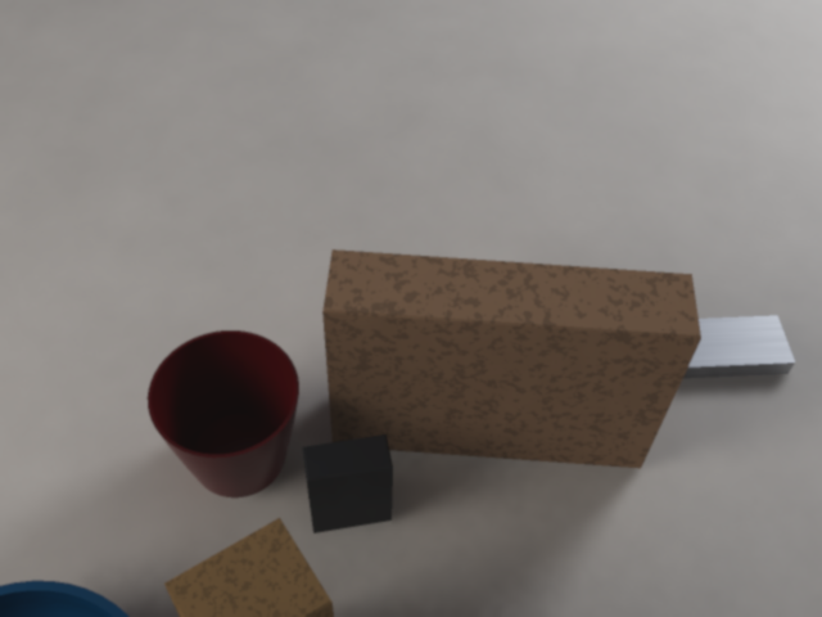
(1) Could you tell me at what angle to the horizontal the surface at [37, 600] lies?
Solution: 80 degrees
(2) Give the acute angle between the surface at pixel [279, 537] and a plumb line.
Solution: 89 degrees
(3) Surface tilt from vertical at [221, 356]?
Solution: 10 degrees
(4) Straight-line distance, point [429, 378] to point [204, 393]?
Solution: 4 inches
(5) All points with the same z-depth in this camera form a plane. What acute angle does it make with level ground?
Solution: 37 degrees
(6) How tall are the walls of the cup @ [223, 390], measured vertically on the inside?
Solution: 2 inches
